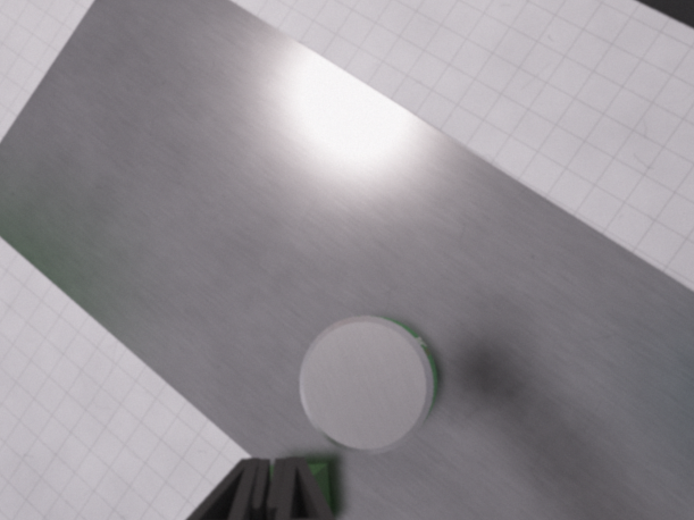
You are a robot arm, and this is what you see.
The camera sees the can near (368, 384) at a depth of 365mm.
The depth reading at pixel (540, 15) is 401mm.
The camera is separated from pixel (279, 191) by 430mm.
